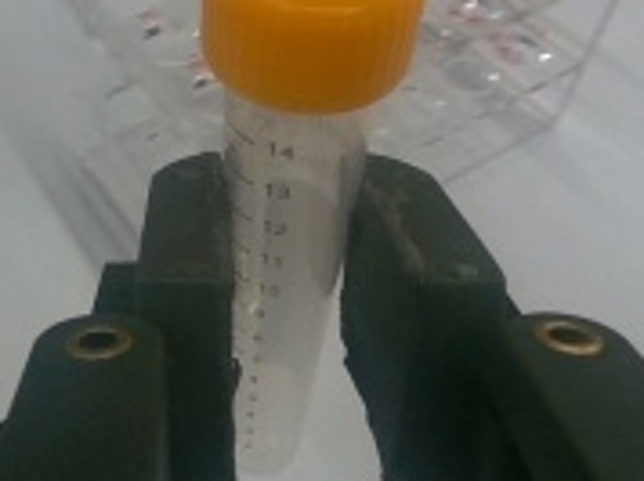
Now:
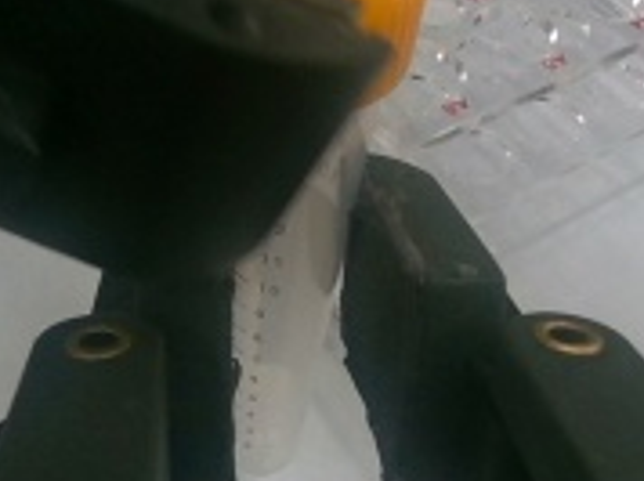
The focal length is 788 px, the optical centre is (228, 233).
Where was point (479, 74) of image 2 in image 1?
hidden
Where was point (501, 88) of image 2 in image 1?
hidden
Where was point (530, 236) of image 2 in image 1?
hidden
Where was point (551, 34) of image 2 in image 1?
hidden
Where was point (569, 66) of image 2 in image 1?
hidden
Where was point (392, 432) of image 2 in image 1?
on the gripper
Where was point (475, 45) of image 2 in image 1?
hidden
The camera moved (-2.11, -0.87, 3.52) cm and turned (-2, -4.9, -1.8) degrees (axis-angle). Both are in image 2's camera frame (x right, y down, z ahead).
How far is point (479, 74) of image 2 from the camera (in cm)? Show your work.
In image 1: hidden, so can't triangulate
Depth ~ 15.5 cm
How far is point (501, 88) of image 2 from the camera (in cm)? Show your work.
In image 1: hidden, so can't triangulate
Depth ~ 15.2 cm
